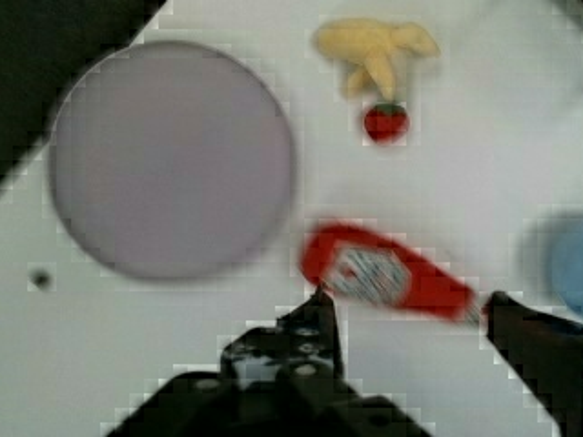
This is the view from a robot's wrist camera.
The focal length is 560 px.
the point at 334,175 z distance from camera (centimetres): 57.2
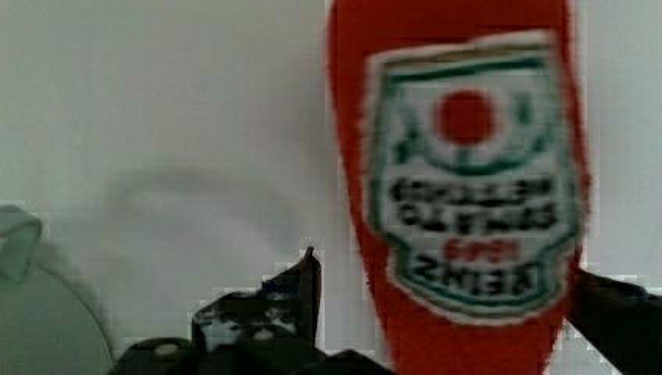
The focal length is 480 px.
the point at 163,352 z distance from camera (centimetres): 9.5
